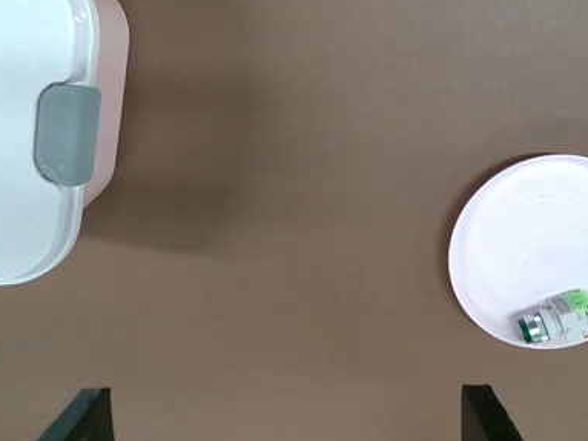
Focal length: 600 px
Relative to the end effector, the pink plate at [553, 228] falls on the right.
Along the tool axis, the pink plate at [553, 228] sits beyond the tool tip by 371 mm.
